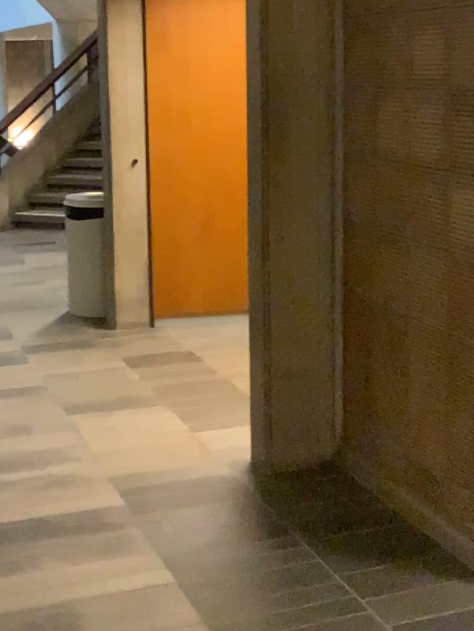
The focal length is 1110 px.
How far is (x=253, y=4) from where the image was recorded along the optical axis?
13.1ft

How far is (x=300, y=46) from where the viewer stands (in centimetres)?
395

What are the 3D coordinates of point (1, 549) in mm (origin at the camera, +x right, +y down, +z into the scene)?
(-742, 734, 3631)

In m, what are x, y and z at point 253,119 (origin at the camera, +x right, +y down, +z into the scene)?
(0.06, -0.73, 4.09)

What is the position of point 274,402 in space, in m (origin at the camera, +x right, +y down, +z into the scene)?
(0.14, 0.33, 4.26)

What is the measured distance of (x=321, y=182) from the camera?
4099 millimetres

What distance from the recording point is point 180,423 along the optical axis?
16.0ft

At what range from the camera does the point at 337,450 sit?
432 centimetres

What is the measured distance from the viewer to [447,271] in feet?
11.4

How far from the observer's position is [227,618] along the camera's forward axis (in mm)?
3205

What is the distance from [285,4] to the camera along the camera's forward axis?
3933 millimetres

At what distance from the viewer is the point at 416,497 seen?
3.79 meters
